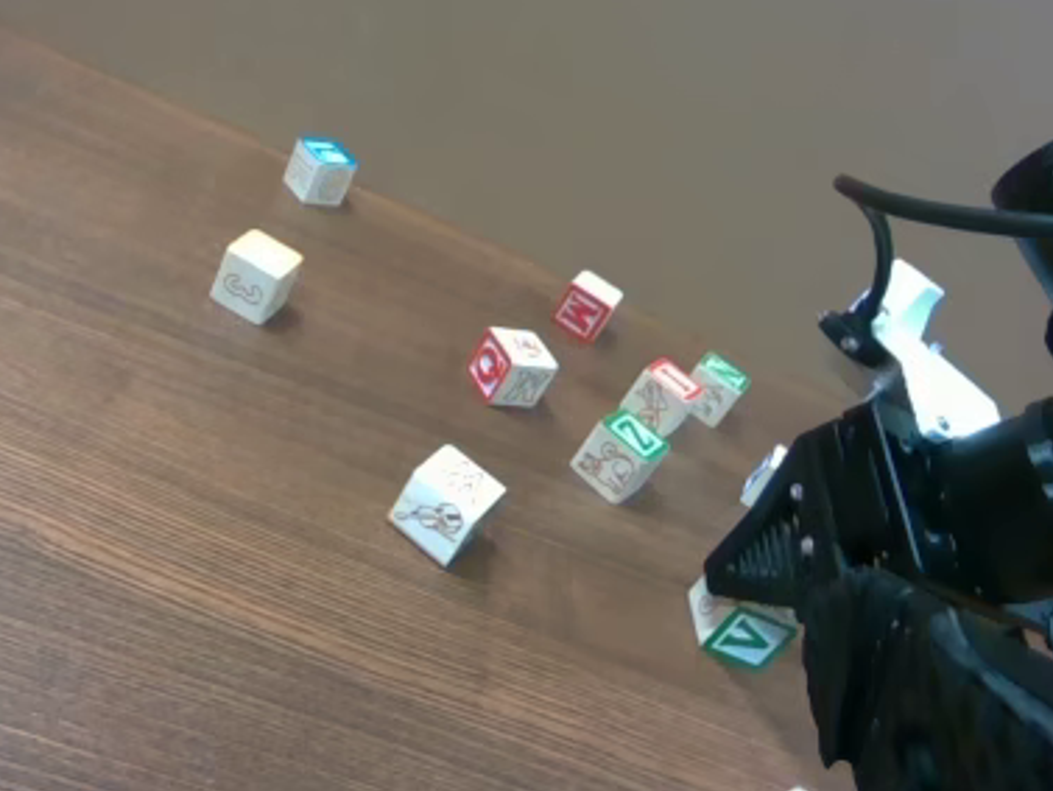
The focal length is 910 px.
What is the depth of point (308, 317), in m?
0.460
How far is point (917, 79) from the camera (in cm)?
55.1
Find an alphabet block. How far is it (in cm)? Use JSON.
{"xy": [624, 454], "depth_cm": 43.1}
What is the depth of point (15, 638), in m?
0.256
